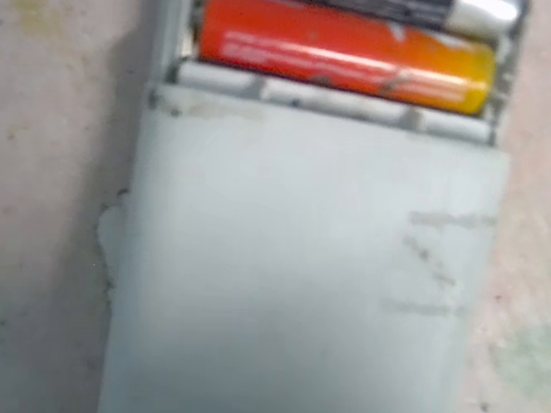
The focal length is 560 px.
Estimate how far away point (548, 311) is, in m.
0.101
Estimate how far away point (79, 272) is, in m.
0.093
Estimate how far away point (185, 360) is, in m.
0.079
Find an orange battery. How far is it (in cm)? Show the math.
Pixel: (268, 34)
Endpoints: (202, 17), (490, 86)
Span in pixels = sqrt((490 - 202)^2 + (86 - 17)^2) = 296 px
Physical span: about 4.2 cm
Depth = focal length * physical span / span in pixels = 560 * 4.2 / 296 = 7.9 cm
